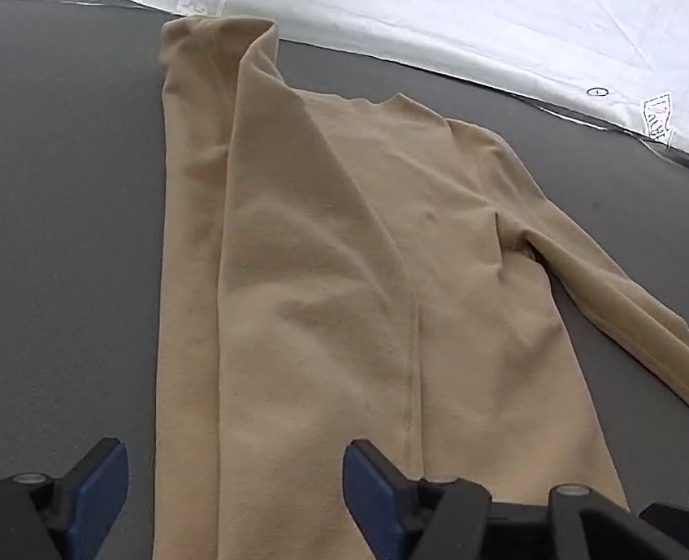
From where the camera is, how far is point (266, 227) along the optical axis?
336mm

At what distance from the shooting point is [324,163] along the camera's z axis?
36.7cm

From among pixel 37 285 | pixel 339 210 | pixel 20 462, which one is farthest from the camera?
pixel 339 210

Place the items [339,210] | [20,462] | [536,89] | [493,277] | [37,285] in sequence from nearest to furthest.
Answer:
[20,462] < [37,285] < [339,210] < [493,277] < [536,89]

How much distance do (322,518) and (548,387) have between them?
181mm

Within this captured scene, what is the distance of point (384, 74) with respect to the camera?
1.996ft

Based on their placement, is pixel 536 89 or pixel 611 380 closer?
pixel 611 380

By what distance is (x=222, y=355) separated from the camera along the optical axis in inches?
11.44

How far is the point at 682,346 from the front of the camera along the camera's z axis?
0.42m

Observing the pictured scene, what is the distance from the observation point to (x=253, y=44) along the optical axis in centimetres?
37.8

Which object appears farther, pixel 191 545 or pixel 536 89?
pixel 536 89

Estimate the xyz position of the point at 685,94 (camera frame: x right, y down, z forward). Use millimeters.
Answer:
(466, -246, 697)

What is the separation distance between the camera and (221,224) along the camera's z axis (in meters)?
0.36

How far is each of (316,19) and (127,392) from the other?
1.483 feet

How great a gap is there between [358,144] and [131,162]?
0.609ft

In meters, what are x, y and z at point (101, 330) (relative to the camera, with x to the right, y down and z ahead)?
(-0.121, 0.025, 0.287)

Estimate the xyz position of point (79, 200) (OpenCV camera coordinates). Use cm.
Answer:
(-15.9, -5.0, 34.2)

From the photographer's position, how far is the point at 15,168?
13.52 inches

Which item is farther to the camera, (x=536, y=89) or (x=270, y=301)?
(x=536, y=89)

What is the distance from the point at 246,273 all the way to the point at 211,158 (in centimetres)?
10.2

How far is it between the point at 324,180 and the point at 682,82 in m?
0.59

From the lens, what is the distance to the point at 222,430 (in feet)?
0.85

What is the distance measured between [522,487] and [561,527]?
0.24 metres
